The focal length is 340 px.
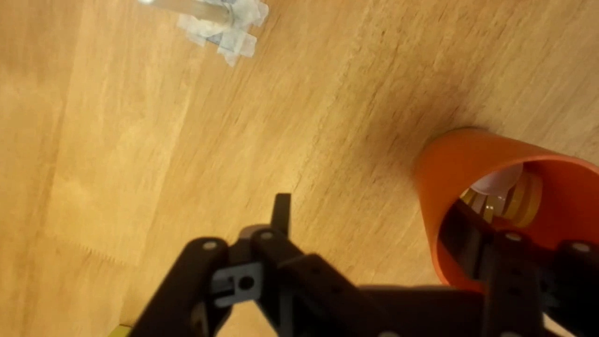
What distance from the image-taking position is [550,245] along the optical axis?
171mm

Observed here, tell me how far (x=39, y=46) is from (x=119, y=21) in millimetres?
57

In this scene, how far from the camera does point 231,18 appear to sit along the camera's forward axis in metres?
0.20

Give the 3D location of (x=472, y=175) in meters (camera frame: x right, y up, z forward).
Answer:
(0.070, -0.002, 0.141)

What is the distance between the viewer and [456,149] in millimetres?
176

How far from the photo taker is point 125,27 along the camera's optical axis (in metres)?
0.21

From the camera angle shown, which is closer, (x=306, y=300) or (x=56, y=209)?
(x=306, y=300)

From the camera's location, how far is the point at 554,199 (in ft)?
0.57

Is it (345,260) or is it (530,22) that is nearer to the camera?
(530,22)

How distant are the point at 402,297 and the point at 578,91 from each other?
18.7 centimetres

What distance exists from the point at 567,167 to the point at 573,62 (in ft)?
0.26

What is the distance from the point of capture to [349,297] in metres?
0.08

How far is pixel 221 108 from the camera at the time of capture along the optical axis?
22.1 centimetres

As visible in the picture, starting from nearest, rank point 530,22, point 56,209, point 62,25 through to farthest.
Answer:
point 530,22 < point 62,25 < point 56,209

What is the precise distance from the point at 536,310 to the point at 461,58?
0.16 metres

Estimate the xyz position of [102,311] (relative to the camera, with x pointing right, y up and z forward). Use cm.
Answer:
(-17.3, -12.3, 29.9)

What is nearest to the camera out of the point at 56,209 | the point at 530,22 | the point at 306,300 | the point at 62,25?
the point at 306,300

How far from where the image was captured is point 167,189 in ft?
0.81

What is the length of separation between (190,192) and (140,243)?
65 millimetres

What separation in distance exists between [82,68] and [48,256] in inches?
6.38

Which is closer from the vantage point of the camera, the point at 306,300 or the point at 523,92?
the point at 306,300

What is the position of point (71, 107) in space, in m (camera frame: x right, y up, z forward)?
(-0.153, 0.042, 0.230)

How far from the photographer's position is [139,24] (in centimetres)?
20.6
